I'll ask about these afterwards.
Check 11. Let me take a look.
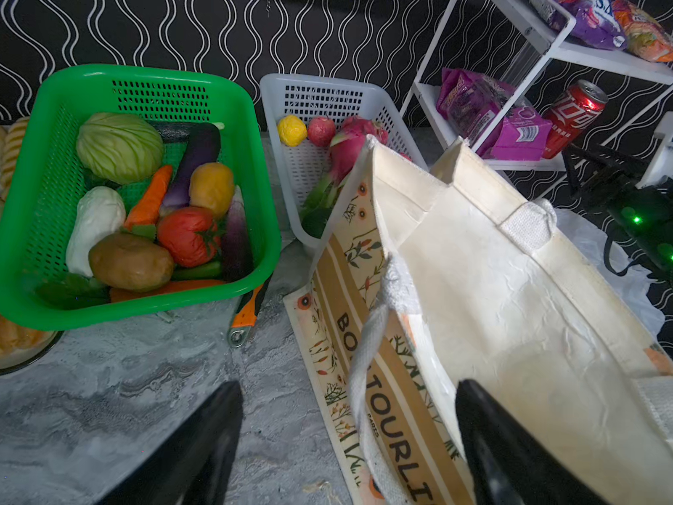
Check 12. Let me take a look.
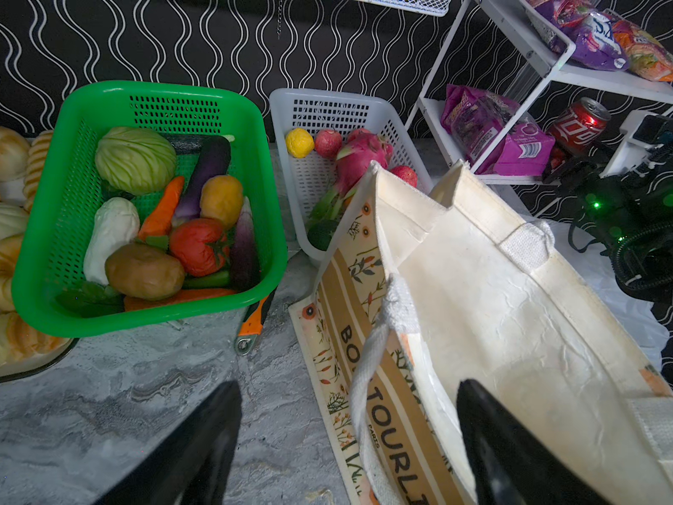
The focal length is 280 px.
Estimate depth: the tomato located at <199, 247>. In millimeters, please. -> approximately 377 millimeters
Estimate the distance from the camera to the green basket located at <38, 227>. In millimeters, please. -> approximately 323 millimeters
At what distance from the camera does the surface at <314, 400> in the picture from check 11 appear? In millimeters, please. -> approximately 382 millimeters
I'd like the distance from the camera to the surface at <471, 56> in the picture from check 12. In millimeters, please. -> approximately 611 millimeters
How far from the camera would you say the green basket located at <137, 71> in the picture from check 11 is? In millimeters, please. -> approximately 437 millimeters
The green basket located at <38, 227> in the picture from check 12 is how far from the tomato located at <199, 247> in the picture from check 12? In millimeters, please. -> approximately 156 millimeters
